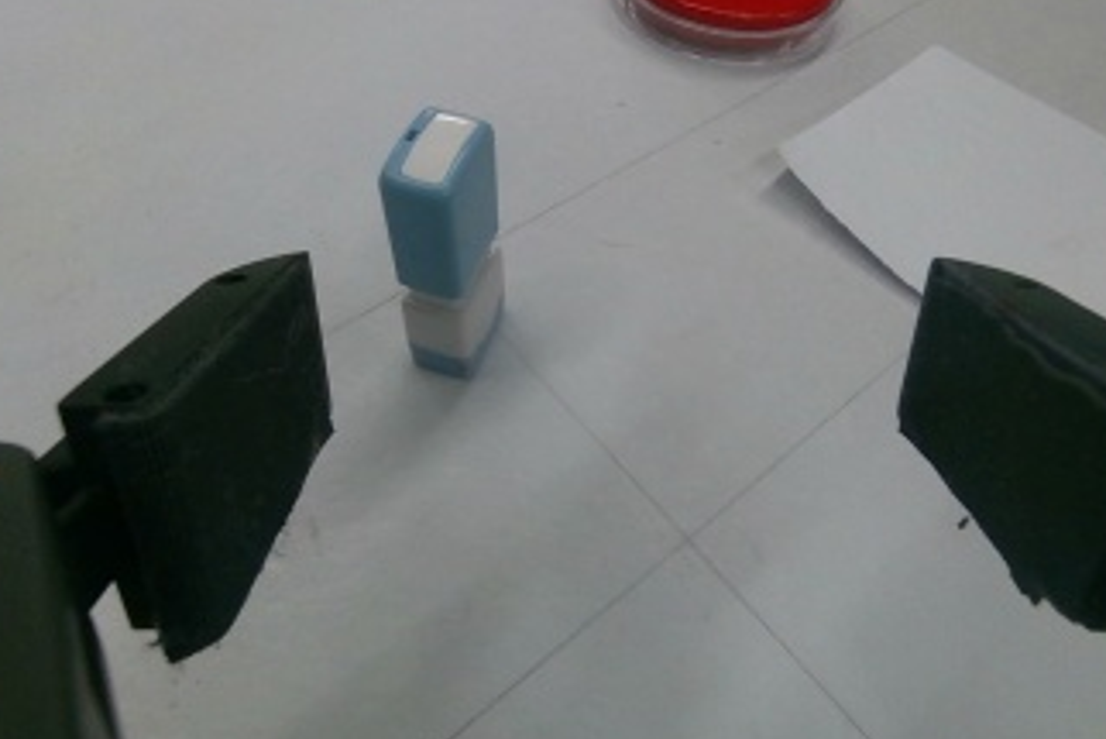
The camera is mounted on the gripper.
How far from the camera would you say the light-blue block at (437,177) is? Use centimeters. The depth is 12.9 cm.
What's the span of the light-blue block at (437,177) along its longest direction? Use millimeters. 35 mm, roughly.
